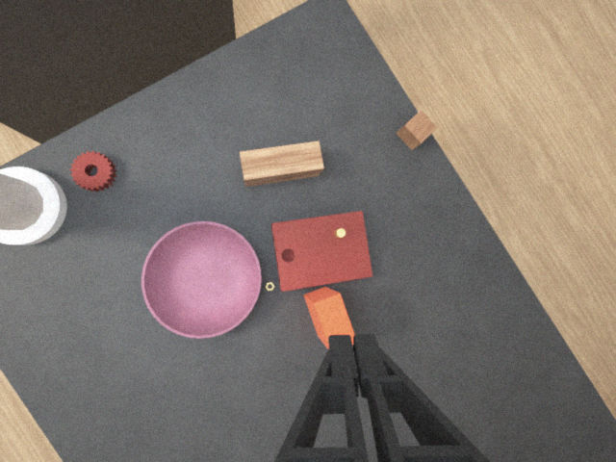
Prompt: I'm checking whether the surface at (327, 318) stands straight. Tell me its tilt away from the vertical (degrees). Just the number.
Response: 90

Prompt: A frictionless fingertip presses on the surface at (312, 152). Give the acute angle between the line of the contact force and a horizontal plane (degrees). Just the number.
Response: 90

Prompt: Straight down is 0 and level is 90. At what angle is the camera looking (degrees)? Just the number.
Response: 9

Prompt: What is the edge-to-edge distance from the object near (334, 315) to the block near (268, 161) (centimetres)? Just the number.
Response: 14.6

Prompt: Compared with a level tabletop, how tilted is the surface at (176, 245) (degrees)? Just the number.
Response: 39

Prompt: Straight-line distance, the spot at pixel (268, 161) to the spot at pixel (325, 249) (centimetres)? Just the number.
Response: 13.1

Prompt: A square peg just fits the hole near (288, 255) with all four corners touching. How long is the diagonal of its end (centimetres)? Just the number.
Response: 1.7

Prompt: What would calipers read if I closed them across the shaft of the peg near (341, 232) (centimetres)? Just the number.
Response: 1.1

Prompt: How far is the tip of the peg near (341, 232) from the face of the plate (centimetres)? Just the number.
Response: 1.4

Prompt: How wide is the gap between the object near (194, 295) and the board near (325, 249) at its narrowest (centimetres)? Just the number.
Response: 2.5

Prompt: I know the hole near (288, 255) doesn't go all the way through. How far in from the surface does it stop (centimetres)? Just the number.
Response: 1.3

